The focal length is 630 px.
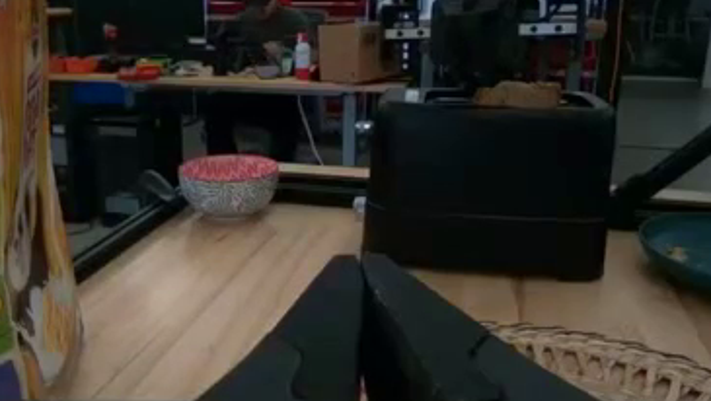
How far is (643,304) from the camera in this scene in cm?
55.3

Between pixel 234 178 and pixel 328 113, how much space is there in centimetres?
270.7

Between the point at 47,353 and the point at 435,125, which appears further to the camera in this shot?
the point at 435,125

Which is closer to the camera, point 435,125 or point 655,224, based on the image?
point 435,125

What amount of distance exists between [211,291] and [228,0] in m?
4.456

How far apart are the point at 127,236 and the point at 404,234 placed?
0.294m

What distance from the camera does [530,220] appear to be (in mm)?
565

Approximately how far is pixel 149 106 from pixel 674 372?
122.16 inches

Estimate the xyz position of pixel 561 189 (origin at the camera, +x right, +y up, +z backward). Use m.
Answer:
(0.176, 0.010, -0.553)

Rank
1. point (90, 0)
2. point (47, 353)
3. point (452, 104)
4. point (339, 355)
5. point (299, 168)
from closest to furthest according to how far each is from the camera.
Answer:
point (339, 355) < point (47, 353) < point (452, 104) < point (299, 168) < point (90, 0)

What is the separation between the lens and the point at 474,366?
0.068 m

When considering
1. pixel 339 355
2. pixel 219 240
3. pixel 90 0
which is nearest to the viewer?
pixel 339 355

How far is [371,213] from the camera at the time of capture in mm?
595

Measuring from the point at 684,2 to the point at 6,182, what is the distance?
16.980ft

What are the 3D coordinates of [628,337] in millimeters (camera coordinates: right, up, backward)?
(207, -105, -499)

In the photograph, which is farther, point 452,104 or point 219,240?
point 219,240

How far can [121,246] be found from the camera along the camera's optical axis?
64.0cm

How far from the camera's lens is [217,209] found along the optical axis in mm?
723

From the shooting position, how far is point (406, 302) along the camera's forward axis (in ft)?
0.278

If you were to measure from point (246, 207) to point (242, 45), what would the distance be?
2.670m

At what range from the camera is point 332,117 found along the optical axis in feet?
11.134

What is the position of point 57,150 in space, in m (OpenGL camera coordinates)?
(-1.569, 0.261, -3.207)

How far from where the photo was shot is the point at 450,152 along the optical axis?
0.561 m
